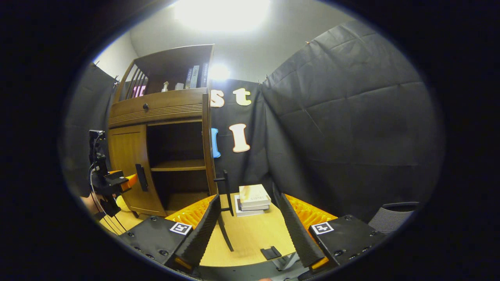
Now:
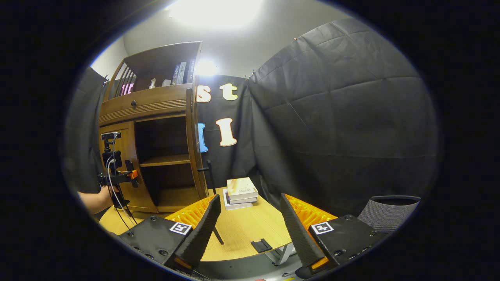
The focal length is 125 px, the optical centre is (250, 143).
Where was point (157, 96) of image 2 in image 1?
[170, 99]
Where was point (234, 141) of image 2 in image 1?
[247, 147]
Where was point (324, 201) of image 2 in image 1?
[336, 210]
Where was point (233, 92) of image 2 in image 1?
[247, 97]
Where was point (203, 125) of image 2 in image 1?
[216, 130]
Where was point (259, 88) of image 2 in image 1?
[273, 93]
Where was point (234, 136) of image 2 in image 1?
[247, 142]
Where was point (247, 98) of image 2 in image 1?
[261, 103]
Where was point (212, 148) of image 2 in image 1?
[225, 154]
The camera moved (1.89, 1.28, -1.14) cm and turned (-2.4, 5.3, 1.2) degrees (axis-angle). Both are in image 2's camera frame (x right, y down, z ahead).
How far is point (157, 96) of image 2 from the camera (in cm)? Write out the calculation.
In image 1: (170, 99)
Lens distortion: too large to triangulate
Estimated depth ~ 39.9 cm
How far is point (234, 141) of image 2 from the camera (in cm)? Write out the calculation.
In image 1: (247, 147)
Lens distortion: small
With the camera's turn undone = (247, 147) rotated by (2.4, -5.3, -1.2) degrees = (235, 142)
Disparity in x = 235 - 234 = 1 px, too small to triangulate
Estimated depth ~ 134.2 cm
